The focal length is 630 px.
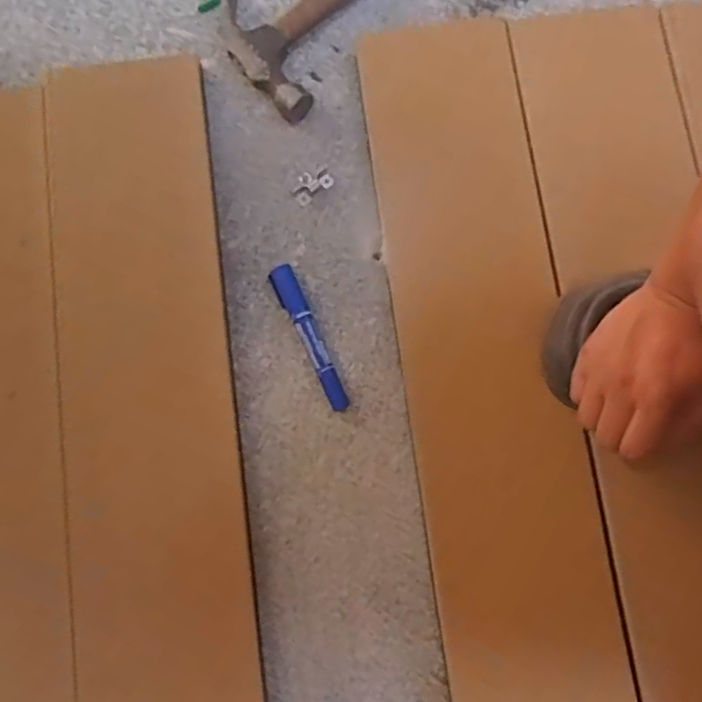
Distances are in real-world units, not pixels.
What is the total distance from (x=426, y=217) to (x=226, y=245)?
0.618 ft

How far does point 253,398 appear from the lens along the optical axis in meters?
0.57

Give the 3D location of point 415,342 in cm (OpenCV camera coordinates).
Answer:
(5.6, -0.7, 55.0)

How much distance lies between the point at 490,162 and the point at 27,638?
71.5 centimetres

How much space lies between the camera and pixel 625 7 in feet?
2.06

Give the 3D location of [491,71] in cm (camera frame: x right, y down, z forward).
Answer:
(13.4, -26.6, 59.8)

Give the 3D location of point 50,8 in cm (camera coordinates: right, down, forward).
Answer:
(-30.4, -34.7, 63.5)

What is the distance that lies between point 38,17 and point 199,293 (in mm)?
340

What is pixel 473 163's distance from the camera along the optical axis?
0.58 meters

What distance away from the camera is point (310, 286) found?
1.917ft

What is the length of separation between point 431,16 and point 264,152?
8.91 inches

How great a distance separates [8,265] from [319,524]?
0.37 m

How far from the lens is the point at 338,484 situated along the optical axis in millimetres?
556

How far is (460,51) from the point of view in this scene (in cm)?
60.0

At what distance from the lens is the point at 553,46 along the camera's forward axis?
23.65 inches

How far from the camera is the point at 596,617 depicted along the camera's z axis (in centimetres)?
52.5

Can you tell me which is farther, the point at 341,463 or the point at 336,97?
the point at 336,97

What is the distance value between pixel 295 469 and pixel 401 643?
17.1 cm

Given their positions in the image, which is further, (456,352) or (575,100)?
(575,100)

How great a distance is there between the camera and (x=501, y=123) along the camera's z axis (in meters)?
0.59
